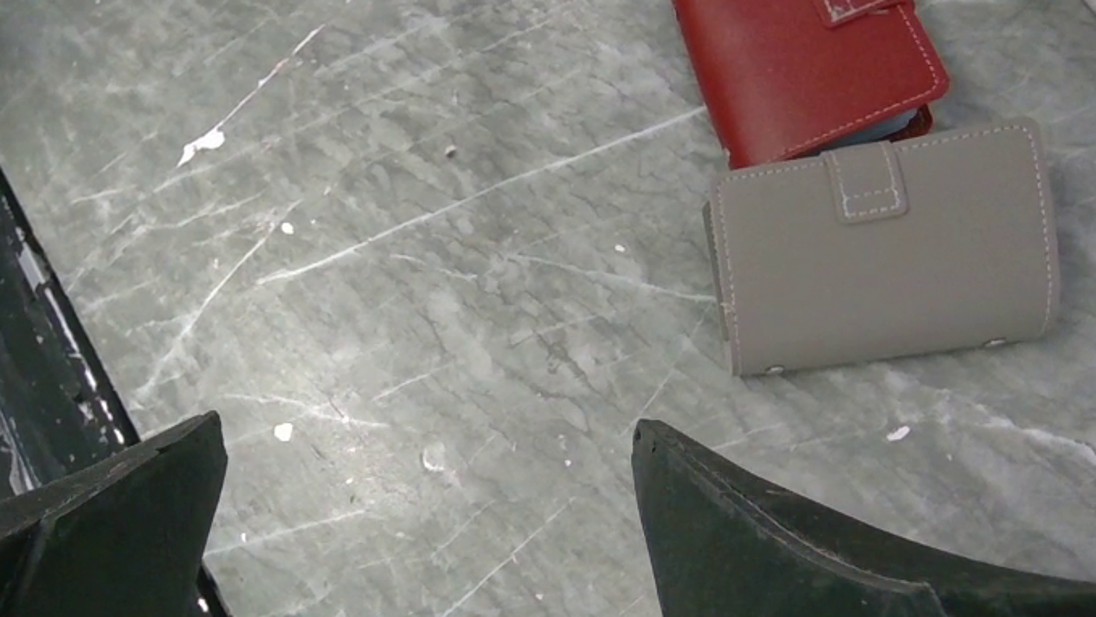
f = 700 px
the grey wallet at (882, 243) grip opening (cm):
7.6
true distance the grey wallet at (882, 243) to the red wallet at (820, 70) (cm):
7.3
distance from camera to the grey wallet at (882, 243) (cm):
24.3
